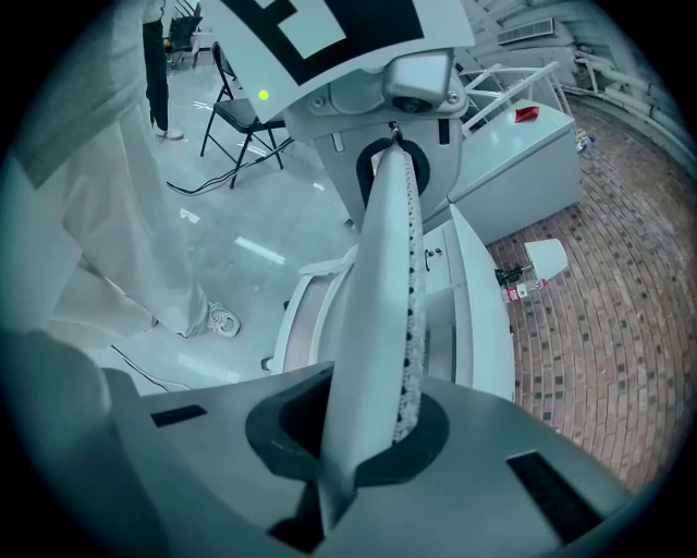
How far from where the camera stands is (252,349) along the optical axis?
26.70 inches

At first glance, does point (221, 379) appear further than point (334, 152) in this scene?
Yes

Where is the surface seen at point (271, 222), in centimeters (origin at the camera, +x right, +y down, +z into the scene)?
(-48.9, -34.8, 91.4)

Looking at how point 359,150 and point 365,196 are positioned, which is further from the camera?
point 365,196

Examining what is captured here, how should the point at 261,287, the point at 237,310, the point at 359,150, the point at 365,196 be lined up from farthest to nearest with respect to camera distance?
the point at 261,287 > the point at 237,310 > the point at 365,196 > the point at 359,150

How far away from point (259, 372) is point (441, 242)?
40.16 inches

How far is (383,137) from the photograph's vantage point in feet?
0.256

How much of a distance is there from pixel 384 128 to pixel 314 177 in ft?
4.637

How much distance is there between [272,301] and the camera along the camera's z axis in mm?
802

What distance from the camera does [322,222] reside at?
1.121 m

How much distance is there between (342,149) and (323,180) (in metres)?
1.417

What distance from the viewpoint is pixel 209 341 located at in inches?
22.88

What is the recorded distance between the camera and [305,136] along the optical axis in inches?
3.25

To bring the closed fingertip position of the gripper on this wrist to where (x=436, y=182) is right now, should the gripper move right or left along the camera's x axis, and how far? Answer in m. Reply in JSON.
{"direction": "right", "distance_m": 0.065}

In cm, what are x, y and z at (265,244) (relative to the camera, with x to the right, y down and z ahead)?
(-49.2, -19.9, 85.8)

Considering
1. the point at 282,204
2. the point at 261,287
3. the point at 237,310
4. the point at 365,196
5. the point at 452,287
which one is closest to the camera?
the point at 365,196

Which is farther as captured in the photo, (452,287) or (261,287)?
(261,287)

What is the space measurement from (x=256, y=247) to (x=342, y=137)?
2.994 feet

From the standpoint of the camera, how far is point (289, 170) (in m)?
1.099

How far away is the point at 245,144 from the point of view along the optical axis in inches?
25.27

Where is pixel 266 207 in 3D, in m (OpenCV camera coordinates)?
(-0.540, -0.456, 0.919)

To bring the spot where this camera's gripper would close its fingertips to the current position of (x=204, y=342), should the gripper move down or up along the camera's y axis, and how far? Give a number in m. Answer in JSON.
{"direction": "down", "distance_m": 0.232}

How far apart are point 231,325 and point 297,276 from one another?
433 millimetres

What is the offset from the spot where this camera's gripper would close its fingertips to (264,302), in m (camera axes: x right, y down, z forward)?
(-0.441, 0.063, 0.669)

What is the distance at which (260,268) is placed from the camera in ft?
2.660

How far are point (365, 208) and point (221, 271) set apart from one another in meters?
0.874

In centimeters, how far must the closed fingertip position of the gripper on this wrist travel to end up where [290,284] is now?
84.1
